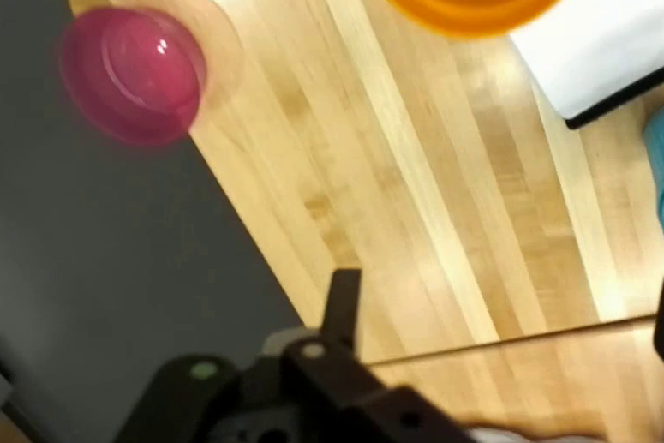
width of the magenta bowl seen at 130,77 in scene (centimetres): 11.4
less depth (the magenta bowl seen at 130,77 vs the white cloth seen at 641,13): white cloth
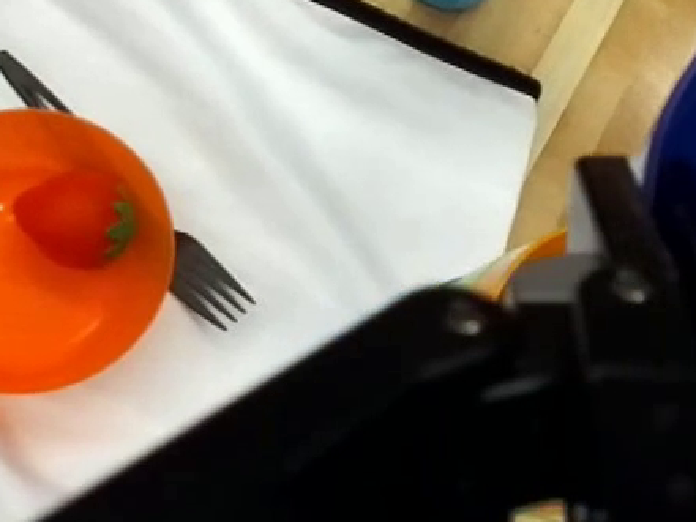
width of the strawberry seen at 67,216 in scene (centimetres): 4.2
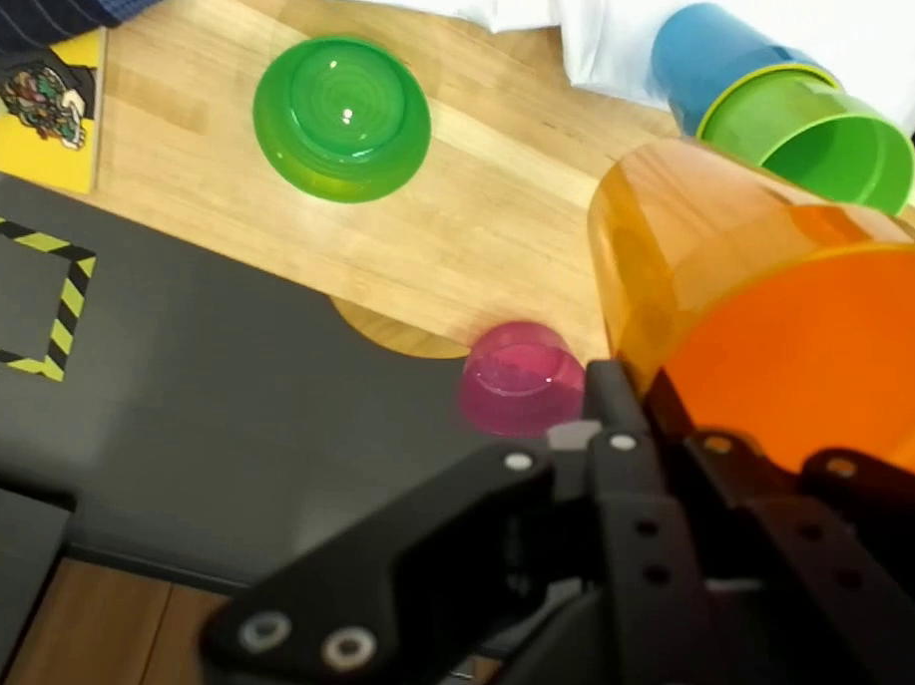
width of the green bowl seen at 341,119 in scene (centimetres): 11.8
